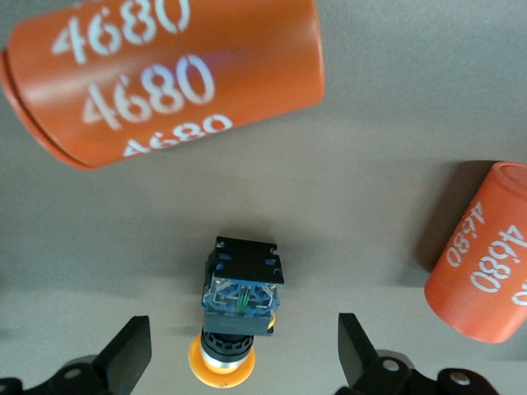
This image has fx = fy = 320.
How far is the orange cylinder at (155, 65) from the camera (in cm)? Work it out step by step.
True size ≈ 7.9 cm
Endpoints: (14, 107), (317, 19)
Apparent size = √((317 − 14)² + (107 − 19)²) = 316 px
Depth = focal length × true size / apparent size = 320 × 7.9 / 316 = 8.0 cm
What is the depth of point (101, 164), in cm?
9.9
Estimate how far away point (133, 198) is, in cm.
14.6
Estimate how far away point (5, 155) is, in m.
0.129
